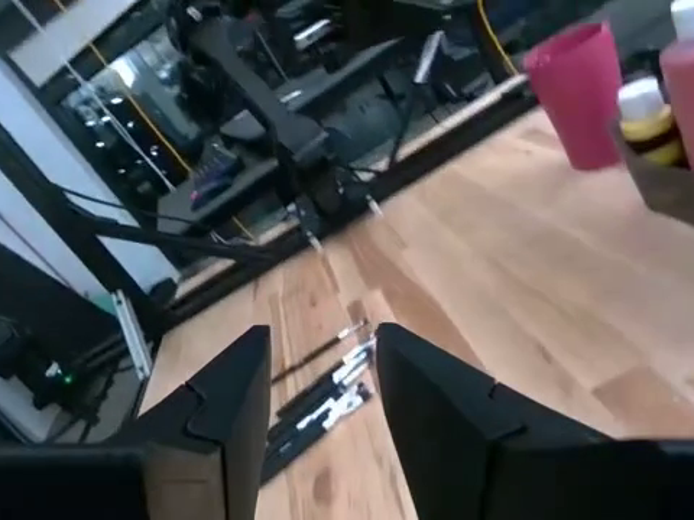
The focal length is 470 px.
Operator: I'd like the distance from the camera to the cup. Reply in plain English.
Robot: Looks like 0.43 meters.
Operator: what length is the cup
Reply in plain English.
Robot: I'd put the cup at 0.15 meters.
